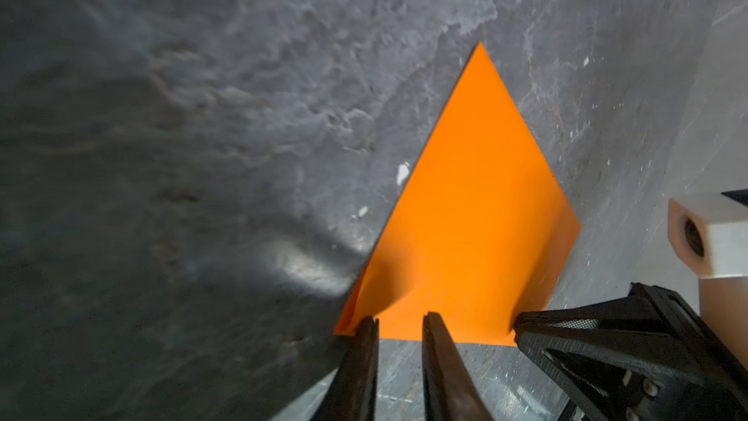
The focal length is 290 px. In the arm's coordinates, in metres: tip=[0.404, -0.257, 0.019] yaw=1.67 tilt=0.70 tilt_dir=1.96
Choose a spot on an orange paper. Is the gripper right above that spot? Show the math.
Orange paper: at (478, 237)
Going straight down, the gripper lands at: (384, 321)
Offset right in the image ~ 0.054 m
Offset up in the image ~ 0.013 m
Image right, in the arm's axes = (cos(yaw), sin(yaw)) = (cos(1.67), sin(1.67)) = (-0.099, 0.995)
Image up, in the arm's axes = (-sin(yaw), cos(yaw)) = (-0.995, -0.099)
Move = offset right * image right + offset up * image up = 0.054 * (-0.099, 0.995) + 0.013 * (-0.995, -0.099) = (-0.018, 0.052) m
New position = tip + move = (0.404, -0.257) + (-0.018, 0.052) = (0.386, -0.205) m
Distance to move = sqrt((-0.018)**2 + 0.052**2) = 0.055 m
Lined up (within 0.02 m)? 0.055 >= 0.02, so no
